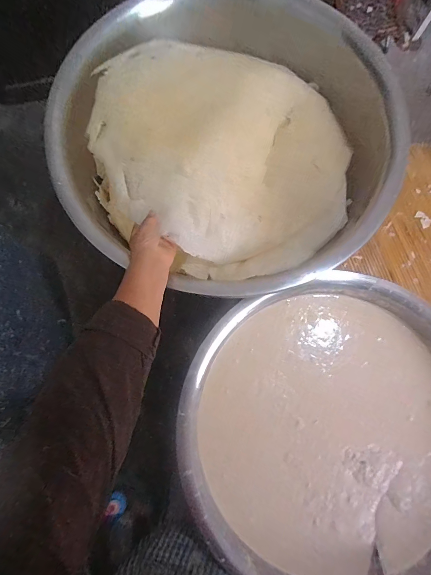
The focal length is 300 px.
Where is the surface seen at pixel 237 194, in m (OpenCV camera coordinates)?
(0.043, -0.182, 0.590)

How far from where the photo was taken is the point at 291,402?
57.1cm

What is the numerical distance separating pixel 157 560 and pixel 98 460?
1.427ft

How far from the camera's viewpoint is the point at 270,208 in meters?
0.636

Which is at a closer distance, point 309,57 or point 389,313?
point 389,313

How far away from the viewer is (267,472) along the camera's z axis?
0.546 meters

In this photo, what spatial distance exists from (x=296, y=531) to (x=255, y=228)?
1.816 feet

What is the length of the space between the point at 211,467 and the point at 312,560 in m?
0.227

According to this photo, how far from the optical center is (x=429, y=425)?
1.822 feet

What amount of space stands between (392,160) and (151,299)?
1.696 feet

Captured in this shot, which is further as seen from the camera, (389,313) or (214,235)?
(389,313)

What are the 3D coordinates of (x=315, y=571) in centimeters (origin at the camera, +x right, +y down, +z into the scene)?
(17.0, 48.3, 51.3)

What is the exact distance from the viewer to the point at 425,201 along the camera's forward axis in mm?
778

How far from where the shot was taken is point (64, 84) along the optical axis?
582 millimetres

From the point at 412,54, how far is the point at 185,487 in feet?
7.125

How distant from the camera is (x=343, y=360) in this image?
59.0 cm

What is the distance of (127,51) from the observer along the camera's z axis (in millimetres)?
616

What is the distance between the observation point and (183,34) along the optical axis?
65.9 centimetres

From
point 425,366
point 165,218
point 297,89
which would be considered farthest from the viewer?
point 297,89

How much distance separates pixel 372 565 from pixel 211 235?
2.062ft

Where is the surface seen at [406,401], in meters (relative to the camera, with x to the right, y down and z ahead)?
(0.358, 0.214, 0.565)

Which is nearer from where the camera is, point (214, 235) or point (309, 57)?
point (214, 235)

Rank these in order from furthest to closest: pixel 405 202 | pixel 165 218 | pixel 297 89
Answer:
pixel 405 202
pixel 297 89
pixel 165 218
